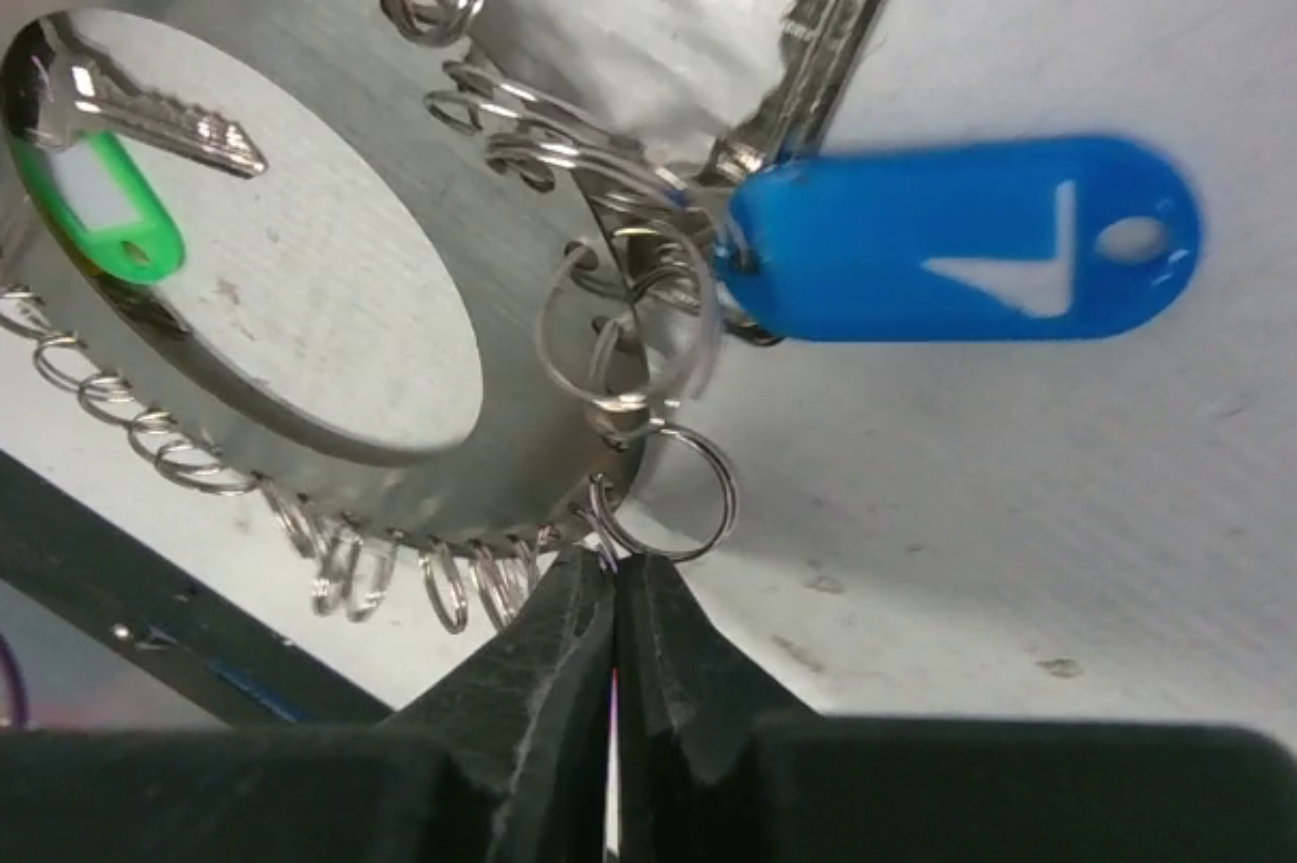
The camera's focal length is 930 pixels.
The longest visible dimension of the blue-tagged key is 4.9 centimeters.
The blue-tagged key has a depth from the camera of 9.5 centimeters.
